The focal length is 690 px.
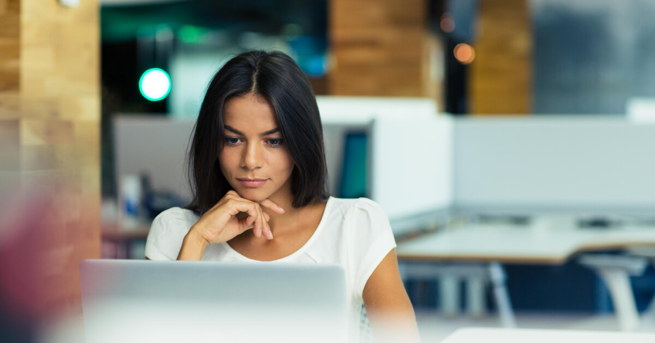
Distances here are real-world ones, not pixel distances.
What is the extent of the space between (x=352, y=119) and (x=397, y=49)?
2503 mm

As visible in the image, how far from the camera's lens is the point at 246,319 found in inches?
26.9

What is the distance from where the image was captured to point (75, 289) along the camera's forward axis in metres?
1.33

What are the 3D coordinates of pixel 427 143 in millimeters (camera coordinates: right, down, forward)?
(392, -108, 2688)

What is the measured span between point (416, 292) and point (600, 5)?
4.15m

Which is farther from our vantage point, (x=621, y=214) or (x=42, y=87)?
(x=621, y=214)

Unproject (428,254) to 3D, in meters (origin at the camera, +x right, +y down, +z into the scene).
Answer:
(0.33, 0.27, 2.23)

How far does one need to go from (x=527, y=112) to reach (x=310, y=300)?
6097 millimetres

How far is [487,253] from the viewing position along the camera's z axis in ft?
7.37

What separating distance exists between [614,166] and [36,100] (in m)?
2.38

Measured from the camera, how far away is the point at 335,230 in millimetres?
1125

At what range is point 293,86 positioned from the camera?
1059 mm

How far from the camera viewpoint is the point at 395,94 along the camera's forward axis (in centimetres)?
526

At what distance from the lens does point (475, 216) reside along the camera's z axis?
120 inches

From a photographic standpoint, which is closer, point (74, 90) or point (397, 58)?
point (74, 90)

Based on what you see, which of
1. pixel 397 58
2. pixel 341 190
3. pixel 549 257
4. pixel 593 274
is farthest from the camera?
pixel 397 58

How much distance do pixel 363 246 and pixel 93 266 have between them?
18.9 inches

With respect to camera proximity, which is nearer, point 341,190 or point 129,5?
point 341,190

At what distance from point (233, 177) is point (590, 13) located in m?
5.88

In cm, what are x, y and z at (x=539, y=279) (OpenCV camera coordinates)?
(97, 49, 314)

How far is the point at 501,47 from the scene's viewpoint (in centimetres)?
634

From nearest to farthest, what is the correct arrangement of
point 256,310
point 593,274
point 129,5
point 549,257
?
1. point 256,310
2. point 549,257
3. point 593,274
4. point 129,5

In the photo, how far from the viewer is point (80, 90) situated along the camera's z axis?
4.53 ft
